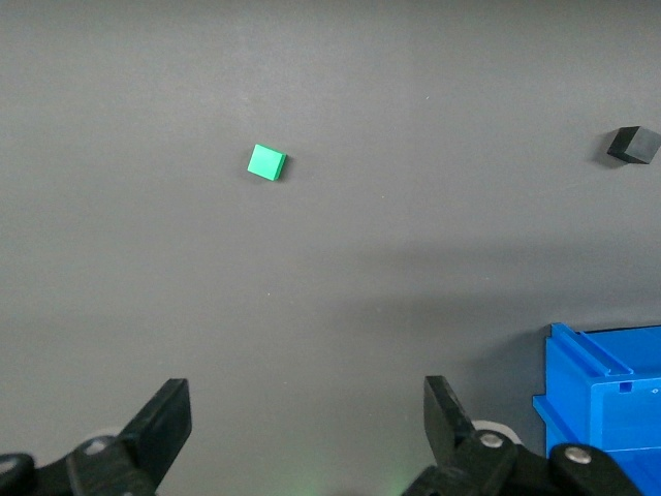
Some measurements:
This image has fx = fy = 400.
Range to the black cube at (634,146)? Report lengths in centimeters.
46.9 centimeters
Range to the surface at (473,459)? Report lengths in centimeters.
9.8 centimeters
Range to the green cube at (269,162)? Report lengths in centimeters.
50.0 centimeters
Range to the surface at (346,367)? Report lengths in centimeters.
59.6 centimeters
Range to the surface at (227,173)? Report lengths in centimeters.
53.5 centimeters
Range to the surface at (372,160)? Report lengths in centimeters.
52.3 centimeters
